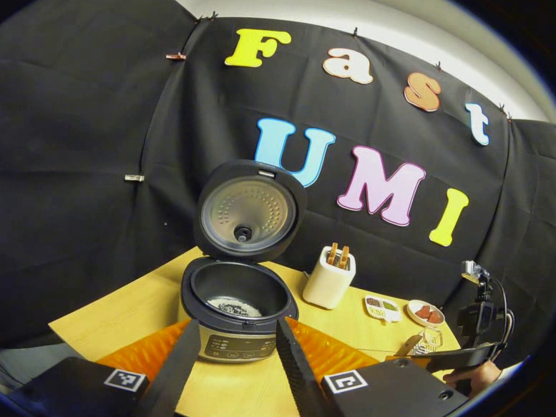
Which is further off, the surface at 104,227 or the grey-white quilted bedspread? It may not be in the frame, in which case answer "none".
none
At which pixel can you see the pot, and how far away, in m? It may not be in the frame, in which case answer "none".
235,307, 0.477m
